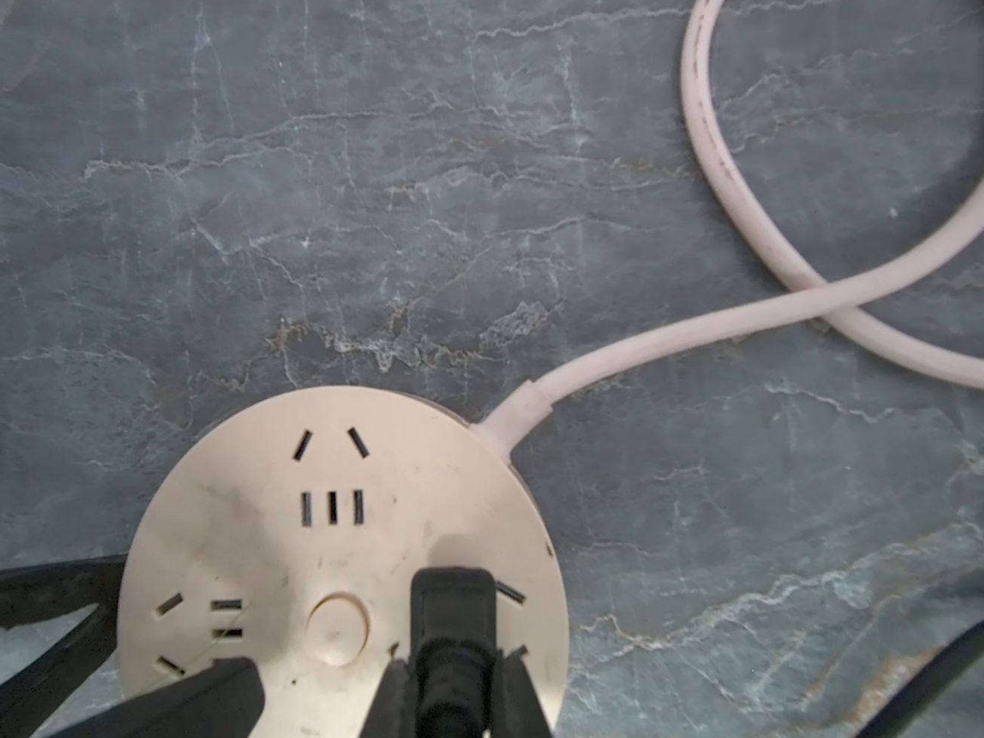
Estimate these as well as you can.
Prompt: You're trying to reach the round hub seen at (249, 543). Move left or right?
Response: left

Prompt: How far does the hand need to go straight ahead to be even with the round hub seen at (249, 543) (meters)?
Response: 0.030

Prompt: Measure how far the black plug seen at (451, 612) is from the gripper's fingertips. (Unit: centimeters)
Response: 1.2

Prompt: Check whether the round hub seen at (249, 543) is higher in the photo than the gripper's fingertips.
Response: yes

